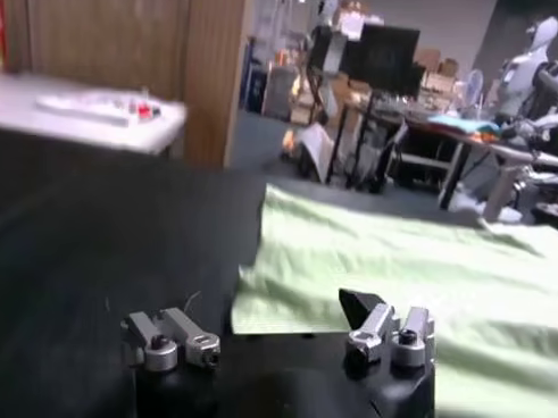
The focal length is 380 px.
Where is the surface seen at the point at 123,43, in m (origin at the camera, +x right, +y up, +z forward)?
(-0.537, 0.569, 1.252)

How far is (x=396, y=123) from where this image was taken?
7.272 ft

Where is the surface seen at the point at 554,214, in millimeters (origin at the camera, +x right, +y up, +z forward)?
(2062, -39, 2907)

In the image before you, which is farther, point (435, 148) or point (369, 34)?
point (435, 148)

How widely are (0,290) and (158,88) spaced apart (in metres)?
1.238

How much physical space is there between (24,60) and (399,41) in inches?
71.04

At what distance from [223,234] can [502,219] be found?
109.94 inches

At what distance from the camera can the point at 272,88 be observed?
6394 mm

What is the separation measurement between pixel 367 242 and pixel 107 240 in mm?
283

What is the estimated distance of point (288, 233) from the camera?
42.2cm

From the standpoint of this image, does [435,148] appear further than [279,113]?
No

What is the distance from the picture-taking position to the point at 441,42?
286.70 inches

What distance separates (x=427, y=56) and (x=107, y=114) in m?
7.060

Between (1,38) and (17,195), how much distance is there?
3.152 feet

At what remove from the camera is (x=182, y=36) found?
1.294m

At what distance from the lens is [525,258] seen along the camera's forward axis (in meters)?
0.497

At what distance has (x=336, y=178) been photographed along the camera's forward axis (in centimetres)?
352.1

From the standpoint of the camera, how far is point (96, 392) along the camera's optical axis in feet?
0.633

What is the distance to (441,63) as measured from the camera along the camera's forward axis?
262.23 inches

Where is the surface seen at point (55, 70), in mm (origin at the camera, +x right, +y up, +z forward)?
(-764, 470, 1224)

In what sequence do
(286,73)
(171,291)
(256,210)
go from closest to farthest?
(171,291) < (256,210) < (286,73)

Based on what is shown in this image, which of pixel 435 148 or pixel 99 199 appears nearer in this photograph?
pixel 99 199

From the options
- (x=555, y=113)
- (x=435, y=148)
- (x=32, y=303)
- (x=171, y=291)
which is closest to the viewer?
(x=32, y=303)
